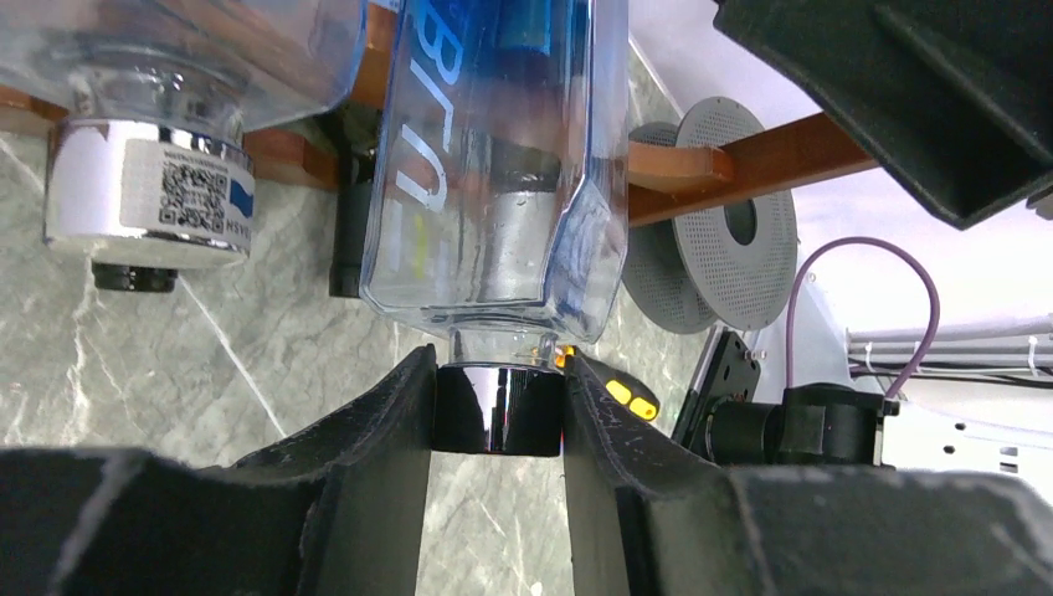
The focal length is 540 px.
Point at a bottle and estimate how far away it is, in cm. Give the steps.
Pixel: (494, 241)
Opposite edges: (370, 220), (626, 229)
Size in pixels = sqrt((626 - 370)**2 + (229 - 220)**2) = 256 px
Physical size ~ 6.7 cm
Distance from the camera = focal length * physical size / size in pixels = 540 * 6.7 / 256 = 14.1 cm
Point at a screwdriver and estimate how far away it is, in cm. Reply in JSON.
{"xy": [637, 394], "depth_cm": 40.6}
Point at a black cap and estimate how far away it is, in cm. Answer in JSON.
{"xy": [122, 278], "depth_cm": 20.7}
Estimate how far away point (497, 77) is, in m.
0.14
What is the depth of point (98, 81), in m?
0.10
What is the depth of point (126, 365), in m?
0.23
